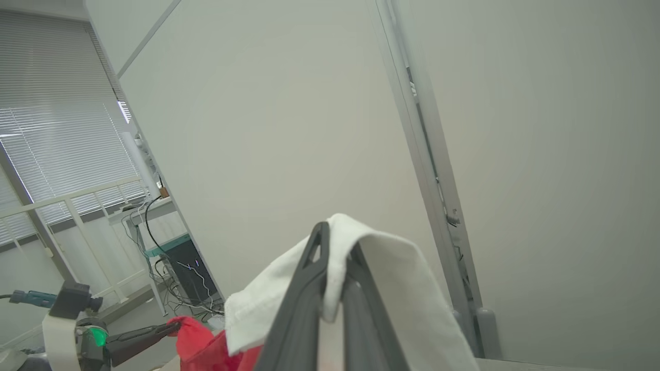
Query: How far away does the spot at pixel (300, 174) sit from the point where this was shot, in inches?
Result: From the viewpoint of this photo, the spot at pixel (300, 174) is 28.3 in away.
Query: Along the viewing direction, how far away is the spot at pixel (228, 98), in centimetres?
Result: The z-distance from the camera to the spot at pixel (228, 98) is 75.8 cm.
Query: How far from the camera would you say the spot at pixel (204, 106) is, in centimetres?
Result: Looking through the camera, the spot at pixel (204, 106) is about 81.7 cm away.
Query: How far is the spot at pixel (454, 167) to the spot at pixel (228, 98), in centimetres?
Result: Between the spot at pixel (454, 167) and the spot at pixel (228, 98), the distance is 64.6 cm.
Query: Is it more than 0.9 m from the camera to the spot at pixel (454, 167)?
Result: No.
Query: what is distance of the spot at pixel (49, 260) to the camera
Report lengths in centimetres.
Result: The camera is separated from the spot at pixel (49, 260) by 192.0 cm.
